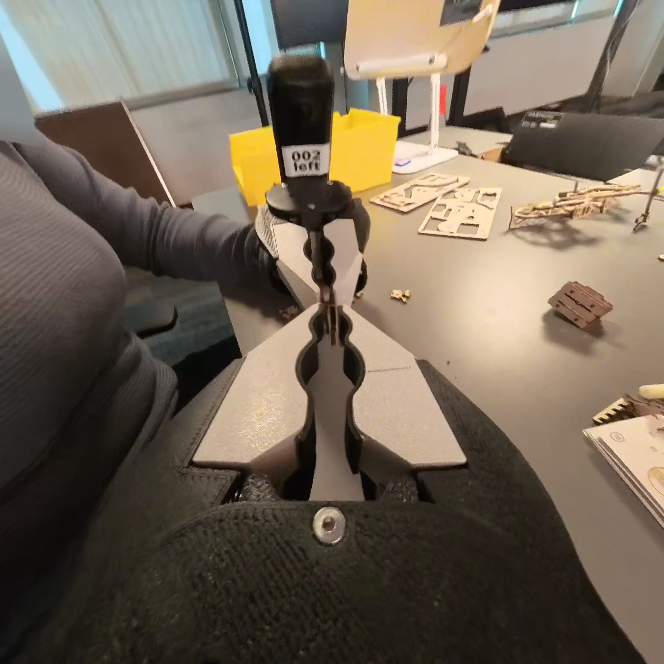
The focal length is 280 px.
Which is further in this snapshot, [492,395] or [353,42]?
[353,42]

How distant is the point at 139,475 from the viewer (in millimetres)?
63

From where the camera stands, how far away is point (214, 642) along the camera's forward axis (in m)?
0.038

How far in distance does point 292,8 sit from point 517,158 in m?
1.178

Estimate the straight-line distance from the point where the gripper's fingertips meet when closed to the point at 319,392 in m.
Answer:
0.103

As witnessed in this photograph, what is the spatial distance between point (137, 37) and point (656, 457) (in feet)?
10.246

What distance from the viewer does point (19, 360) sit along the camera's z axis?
16.2cm

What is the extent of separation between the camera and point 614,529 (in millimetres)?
149

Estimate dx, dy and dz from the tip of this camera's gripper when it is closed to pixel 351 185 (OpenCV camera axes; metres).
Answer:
(0.037, -0.265, 0.376)

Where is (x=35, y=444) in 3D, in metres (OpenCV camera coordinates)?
(-0.189, 0.072, 0.177)

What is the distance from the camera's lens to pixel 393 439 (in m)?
0.069

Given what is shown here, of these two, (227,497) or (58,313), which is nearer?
(227,497)

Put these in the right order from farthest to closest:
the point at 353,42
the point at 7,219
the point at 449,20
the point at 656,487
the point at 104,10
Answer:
the point at 104,10 > the point at 353,42 > the point at 449,20 > the point at 7,219 > the point at 656,487

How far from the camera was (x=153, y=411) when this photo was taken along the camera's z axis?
0.279 metres

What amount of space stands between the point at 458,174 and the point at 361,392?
0.606 m

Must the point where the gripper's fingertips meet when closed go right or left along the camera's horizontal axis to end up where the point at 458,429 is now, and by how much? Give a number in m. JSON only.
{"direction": "right", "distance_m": 0.033}

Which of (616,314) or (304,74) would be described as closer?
(304,74)

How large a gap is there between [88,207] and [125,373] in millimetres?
200

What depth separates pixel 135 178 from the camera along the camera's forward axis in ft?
7.339

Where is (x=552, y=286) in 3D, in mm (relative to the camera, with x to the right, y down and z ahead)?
(227, -47, 287)

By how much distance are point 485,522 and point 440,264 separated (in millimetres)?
327

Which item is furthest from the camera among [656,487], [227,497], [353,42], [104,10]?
[104,10]

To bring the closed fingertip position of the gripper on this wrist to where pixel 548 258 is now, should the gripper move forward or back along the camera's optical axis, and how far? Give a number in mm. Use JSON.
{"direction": "forward", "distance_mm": 166}

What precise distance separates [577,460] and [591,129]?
647mm

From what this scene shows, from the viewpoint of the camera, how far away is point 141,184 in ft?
7.455

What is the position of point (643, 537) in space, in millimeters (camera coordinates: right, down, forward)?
(162, 107, 145)

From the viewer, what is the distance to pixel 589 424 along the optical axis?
188 millimetres
